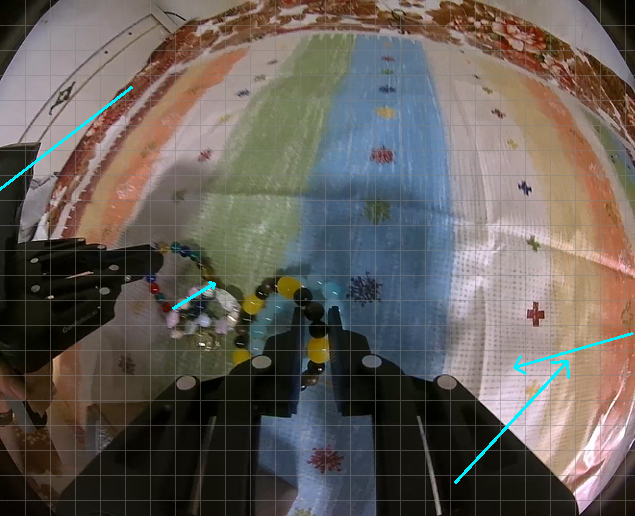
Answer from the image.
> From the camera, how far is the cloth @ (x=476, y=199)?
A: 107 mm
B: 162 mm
B
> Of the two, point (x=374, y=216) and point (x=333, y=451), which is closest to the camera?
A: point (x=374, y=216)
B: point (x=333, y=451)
B
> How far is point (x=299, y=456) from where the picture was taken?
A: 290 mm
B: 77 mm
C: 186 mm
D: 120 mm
D
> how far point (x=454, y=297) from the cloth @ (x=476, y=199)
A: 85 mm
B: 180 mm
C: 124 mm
A
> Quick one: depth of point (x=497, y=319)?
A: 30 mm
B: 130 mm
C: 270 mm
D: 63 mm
B
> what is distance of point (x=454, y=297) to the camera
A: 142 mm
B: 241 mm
A
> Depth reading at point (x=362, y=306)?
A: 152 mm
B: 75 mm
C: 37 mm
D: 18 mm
A
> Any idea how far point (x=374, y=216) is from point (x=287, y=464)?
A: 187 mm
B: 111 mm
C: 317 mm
A
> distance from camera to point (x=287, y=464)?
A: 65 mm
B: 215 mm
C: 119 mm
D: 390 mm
C
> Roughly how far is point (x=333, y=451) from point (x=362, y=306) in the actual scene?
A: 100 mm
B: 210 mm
A
